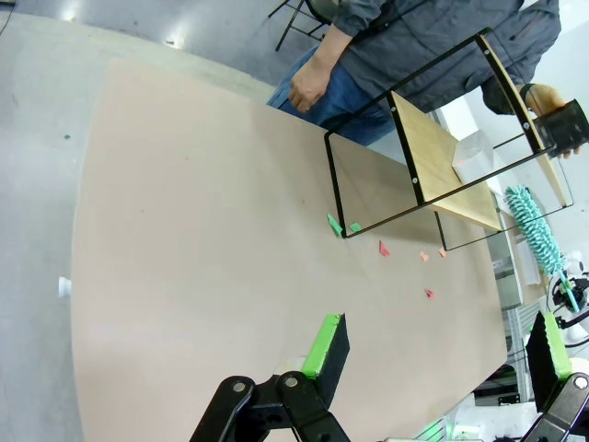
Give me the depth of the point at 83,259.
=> Depth: 28.2 centimeters.
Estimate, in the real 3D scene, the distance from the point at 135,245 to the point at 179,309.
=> 8.6 centimeters or so.
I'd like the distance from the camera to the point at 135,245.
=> Depth: 33.5 centimeters.
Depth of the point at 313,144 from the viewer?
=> The point at 313,144 sits about 63.2 centimeters away.
